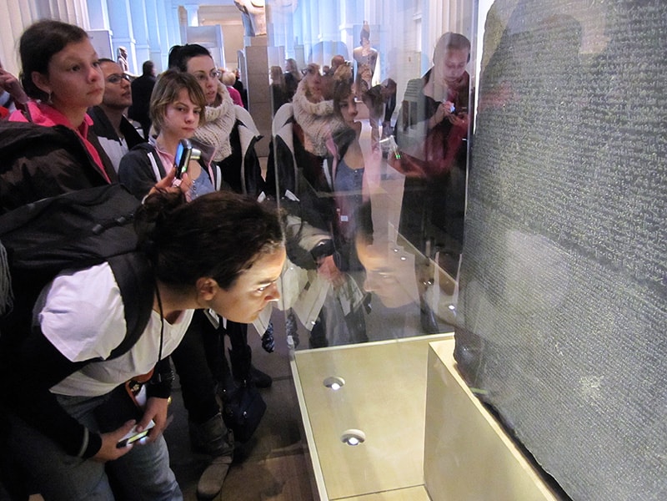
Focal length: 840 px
depth of the black handbag at <243, 410> relative to the white t-shirt at <100, 331>, how much more
Reply in plain English.
=> The front-to-back separation from the white t-shirt at <100, 331> back to the black handbag at <243, 410> is 1.32 m.
Range to point <652, 428>? Reply in plain English.
=> Seen from the camera, point <652, 428> lies at a depth of 1.99 m.
What's the depth of the black trousers at <209, 363> in this frame? Reply in plain English.
=> From where the picture was taken, the black trousers at <209, 363> is about 3.66 m away.
Relative to the camera, is point <618, 74> nearer than the cream knit scarf at <218, 125>?
=> Yes
Work out how far point <524, 28> is from the camera's viewpoint. Reply in plain English.
=> In this image, the depth of point <524, 28> is roughly 2.22 m.
